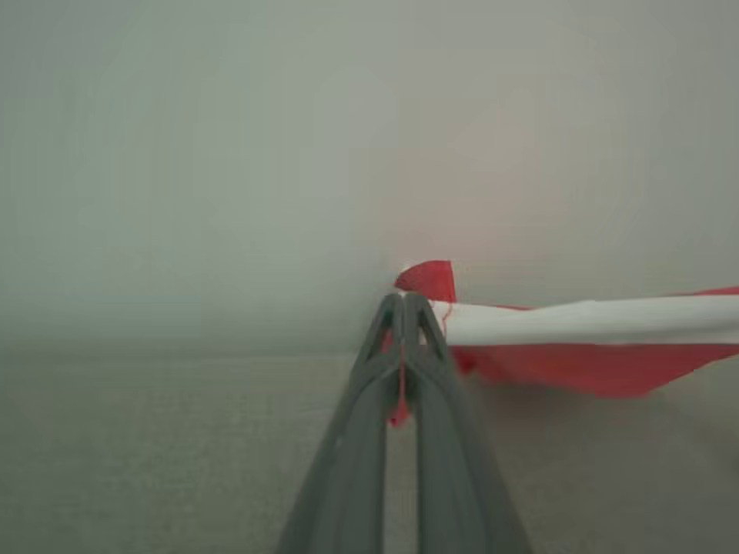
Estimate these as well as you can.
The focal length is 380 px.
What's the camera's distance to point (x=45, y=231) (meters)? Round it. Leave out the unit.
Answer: 0.30
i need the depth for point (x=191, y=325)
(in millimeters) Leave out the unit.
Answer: 381
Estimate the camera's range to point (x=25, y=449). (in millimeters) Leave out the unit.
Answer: 180
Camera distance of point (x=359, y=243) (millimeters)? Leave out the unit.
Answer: 373
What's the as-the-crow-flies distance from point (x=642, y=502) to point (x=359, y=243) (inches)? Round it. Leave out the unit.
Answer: 11
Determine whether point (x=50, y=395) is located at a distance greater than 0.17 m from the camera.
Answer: yep
